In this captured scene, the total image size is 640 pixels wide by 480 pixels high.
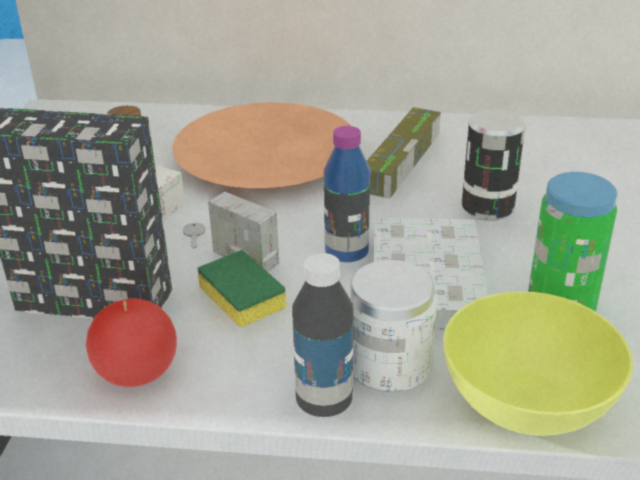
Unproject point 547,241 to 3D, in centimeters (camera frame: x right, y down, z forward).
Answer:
(22.2, 0.1, 83.4)

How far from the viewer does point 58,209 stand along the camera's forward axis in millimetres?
827

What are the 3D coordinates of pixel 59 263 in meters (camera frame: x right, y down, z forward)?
(-0.264, 0.024, 0.865)

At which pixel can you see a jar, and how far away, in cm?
[574,237], 81.2 cm

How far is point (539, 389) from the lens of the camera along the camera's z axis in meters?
0.796

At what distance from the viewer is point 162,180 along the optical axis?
41.21 inches

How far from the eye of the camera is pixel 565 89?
4.295ft

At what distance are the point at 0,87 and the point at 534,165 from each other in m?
2.392

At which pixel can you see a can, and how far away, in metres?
(492, 164), 1.000 metres

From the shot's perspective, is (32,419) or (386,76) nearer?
(32,419)

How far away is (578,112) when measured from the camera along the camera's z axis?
132.8 cm

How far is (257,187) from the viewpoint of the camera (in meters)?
1.079

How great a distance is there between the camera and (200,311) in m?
0.908

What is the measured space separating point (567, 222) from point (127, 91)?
835 millimetres

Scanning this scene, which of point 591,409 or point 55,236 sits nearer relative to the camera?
point 591,409

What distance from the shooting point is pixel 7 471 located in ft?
5.143

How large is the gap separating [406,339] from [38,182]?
1.239ft

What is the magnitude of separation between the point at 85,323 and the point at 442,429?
38.8 cm

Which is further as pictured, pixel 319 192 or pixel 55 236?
pixel 319 192
